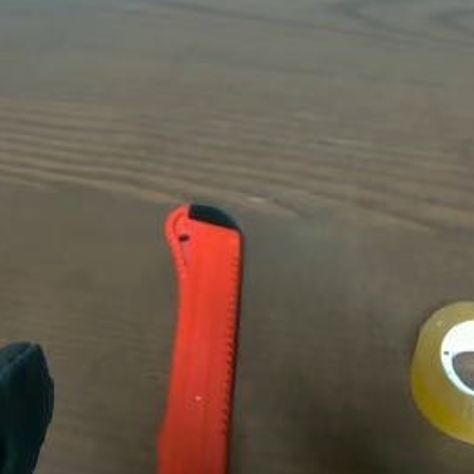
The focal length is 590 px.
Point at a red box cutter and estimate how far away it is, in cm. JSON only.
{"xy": [202, 233], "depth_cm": 28.3}
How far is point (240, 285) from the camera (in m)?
0.275
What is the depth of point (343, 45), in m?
0.455
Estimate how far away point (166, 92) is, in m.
0.398
